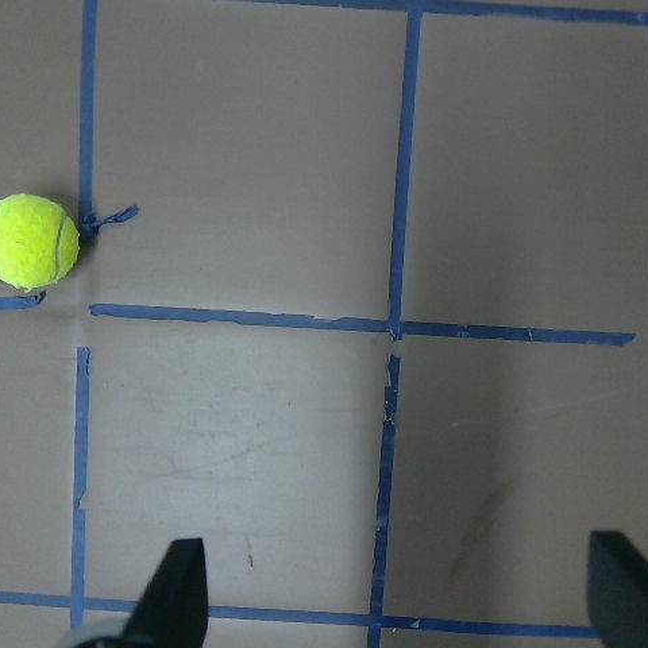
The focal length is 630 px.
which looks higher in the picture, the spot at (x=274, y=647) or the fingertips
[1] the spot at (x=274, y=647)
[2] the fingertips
[2] the fingertips
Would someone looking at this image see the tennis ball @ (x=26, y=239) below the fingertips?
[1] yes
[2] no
[2] no
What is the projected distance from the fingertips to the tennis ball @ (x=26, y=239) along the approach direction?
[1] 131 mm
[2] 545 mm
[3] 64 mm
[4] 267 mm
[4] 267 mm
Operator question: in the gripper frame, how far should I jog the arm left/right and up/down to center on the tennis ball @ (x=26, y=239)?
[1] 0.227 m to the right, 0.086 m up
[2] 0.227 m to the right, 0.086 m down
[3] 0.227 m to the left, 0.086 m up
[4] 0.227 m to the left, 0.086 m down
[3] 0.227 m to the left, 0.086 m up
